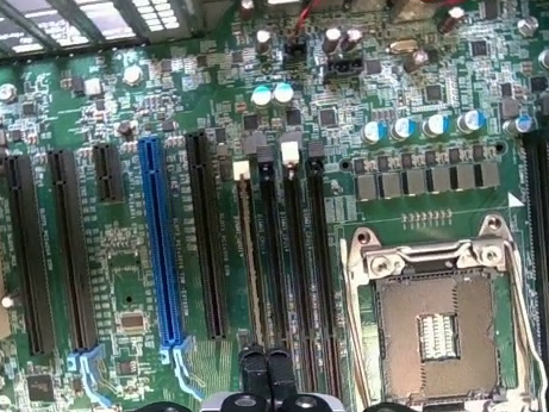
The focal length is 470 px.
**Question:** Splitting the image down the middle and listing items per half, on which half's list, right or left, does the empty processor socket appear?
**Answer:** right

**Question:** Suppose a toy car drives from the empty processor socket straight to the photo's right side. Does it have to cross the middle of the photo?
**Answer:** no

